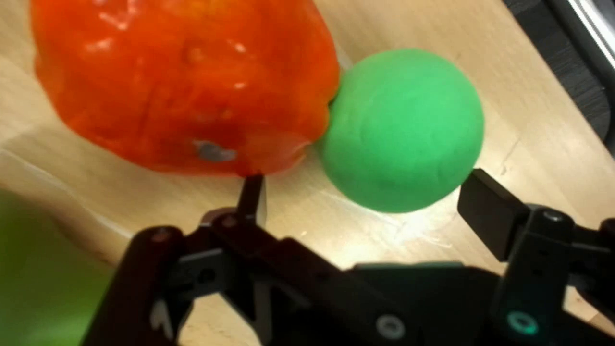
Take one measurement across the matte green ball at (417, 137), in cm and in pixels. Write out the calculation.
Actual size ≈ 5.5 cm
Edge pixels: (332, 103), (476, 161)
Size in the image = √((476 − 332)² + (161 − 103)²) = 155 px
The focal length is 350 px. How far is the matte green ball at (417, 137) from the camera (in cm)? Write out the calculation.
Distance = focal length × actual size / size in the image = 350 × 5.5 / 155 = 12.4 cm
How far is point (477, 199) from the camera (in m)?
0.144
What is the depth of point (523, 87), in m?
0.169
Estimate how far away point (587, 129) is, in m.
0.177
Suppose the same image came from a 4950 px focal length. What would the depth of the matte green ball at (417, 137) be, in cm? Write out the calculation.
Distance = focal length × actual size / size in the image = 4950 × 5.5 / 155 = 175.6 cm
